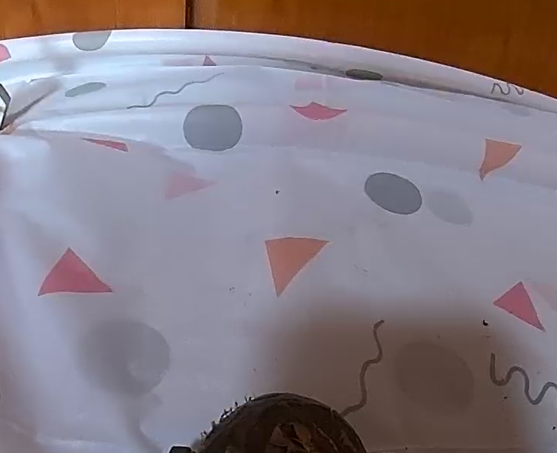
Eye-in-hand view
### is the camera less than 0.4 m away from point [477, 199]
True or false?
true

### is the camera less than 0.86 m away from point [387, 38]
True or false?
true

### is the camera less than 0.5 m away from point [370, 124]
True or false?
true

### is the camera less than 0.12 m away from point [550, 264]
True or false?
false

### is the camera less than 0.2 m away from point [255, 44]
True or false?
false

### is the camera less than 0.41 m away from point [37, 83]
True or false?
true

